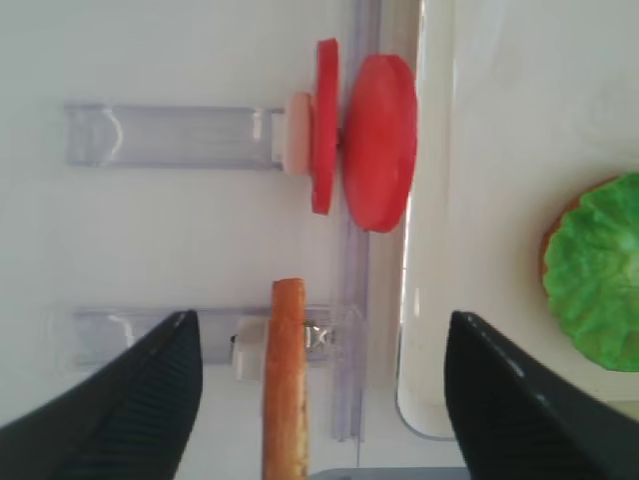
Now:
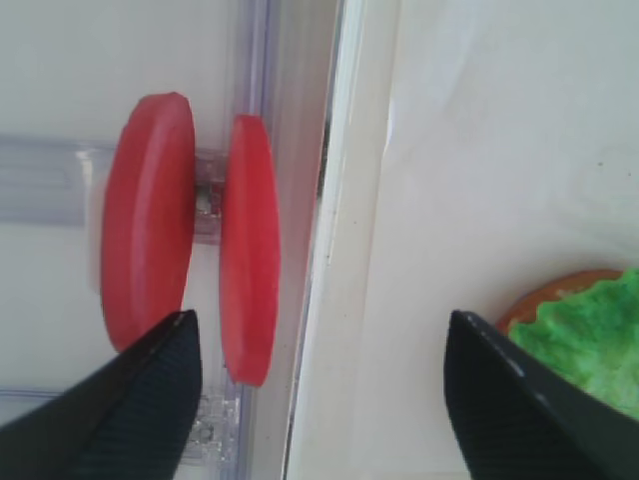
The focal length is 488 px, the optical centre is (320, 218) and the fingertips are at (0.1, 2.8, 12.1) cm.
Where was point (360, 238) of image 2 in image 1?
[439, 165]
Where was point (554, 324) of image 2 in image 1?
[595, 207]
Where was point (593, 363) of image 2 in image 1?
[630, 243]
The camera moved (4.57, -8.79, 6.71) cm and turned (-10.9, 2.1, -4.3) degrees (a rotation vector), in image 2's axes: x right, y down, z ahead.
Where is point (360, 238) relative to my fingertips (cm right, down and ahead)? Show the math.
Same point in image 1: (439, 165)
Lens distortion: small
Corrected for the turn = (439, 165) rotated by (10.9, -2.1, 4.3) degrees = (432, 78)
Disparity in y = 78 - 238 = -160 px
Pixels from centre = 78 - 218 = -140 px
Depth = (focal length × move down - pixels from centre × move ahead) / disparity = (488 × (-8.79) - (-140) × 6.71) / (-160) = (-4289.52 - (-939.4)) / (-160) = -3350.12 / (-160) = 20.9 cm
Right of the camera = (x - centre x) × depth / focal length = (360 - 320) × 20.9 / 488 = 1.7 cm
Down from the camera = (y - centre y) × depth / focal length = (238 - 218) × 20.9 / 488 = 0.9 cm
From the fingertips = (right, down, depth) - fingertips = (1.7, 0.9, 20.9) - (0.1, 2.8, 12.1) = (1.6, -1.9, 8.8) cm
Between the fingers? no
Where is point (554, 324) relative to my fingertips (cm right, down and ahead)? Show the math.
Same point in image 1: (595, 207)
Lens distortion: small
Corrected for the turn = (595, 207) rotated by (10.9, -2.1, 4.3) degrees = (580, 134)
Disparity in y = 134 - 324 = -190 px
Pixels from centre = 134 - 218 = -84 px
Depth = (focal length × move down - pixels from centre × move ahead) / disparity = (488 × (-8.79) - (-84) × 6.71) / (-190) = (-4289.52 - (-563.64)) / (-190) = -3725.88 / (-190) = 19.6 cm
Right of the camera = (x - centre x) × depth / focal length = (554 - 320) × 19.6 / 488 = 9.4 cm
Down from the camera = (y - centre y) × depth / focal length = (324 - 218) × 19.6 / 488 = 4.3 cm
From the fingertips = (right, down, depth) - fingertips = (9.4, 4.3, 19.6) - (0.1, 2.8, 12.1) = (9.3, 1.5, 7.5) cm
Between the fingers? no
